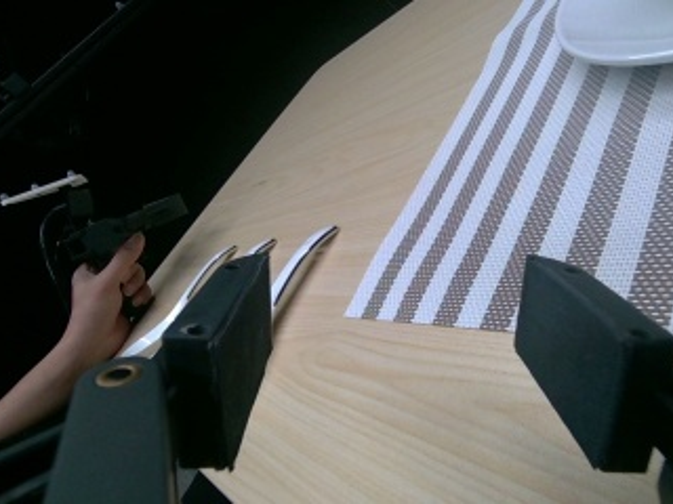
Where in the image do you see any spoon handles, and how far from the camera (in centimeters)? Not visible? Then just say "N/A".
[306, 257], 29.4 cm
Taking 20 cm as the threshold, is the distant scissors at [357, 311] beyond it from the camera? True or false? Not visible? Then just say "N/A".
N/A
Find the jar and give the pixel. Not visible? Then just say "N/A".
N/A
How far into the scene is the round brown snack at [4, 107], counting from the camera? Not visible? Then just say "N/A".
N/A
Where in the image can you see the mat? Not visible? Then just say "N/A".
[640, 190]
